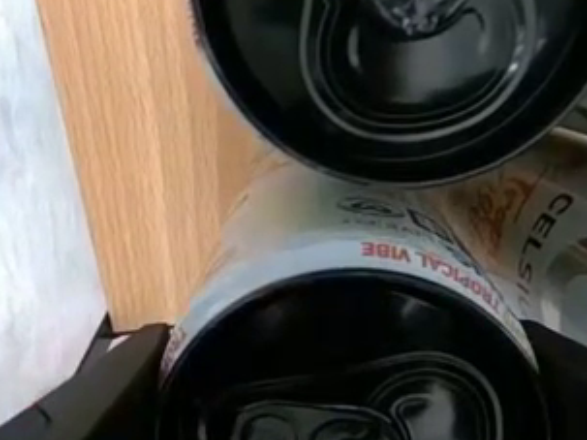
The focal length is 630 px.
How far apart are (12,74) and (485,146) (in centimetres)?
24.1

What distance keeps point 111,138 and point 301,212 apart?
0.493 feet

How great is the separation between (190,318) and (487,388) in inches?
1.64

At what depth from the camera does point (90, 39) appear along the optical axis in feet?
0.736

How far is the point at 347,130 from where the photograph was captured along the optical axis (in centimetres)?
8.3

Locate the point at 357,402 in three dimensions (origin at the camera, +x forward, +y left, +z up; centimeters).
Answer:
(8.4, -0.9, -2.5)

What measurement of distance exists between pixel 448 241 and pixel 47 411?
6.3cm

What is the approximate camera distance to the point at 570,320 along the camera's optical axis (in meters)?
0.130

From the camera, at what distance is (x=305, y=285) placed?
81 millimetres

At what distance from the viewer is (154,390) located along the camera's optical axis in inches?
3.34

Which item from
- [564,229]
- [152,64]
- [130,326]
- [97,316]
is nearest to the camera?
[564,229]

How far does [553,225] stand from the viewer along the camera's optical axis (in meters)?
0.145

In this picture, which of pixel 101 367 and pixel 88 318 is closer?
pixel 101 367

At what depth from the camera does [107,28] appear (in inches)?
8.80

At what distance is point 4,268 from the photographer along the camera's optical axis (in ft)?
0.953

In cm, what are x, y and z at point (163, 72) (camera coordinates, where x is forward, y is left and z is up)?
(22.9, 4.7, 5.3)

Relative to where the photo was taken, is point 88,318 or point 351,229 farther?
point 88,318

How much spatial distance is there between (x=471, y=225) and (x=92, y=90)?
5.57 inches

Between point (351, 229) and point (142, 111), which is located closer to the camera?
point (351, 229)

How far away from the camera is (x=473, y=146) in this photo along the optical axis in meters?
0.083

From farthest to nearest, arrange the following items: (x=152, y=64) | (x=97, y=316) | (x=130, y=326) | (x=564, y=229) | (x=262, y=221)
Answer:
1. (x=97, y=316)
2. (x=130, y=326)
3. (x=152, y=64)
4. (x=564, y=229)
5. (x=262, y=221)

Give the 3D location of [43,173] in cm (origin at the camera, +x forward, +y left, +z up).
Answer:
(28.0, 11.2, 2.1)

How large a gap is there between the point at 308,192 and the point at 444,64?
3.9 cm
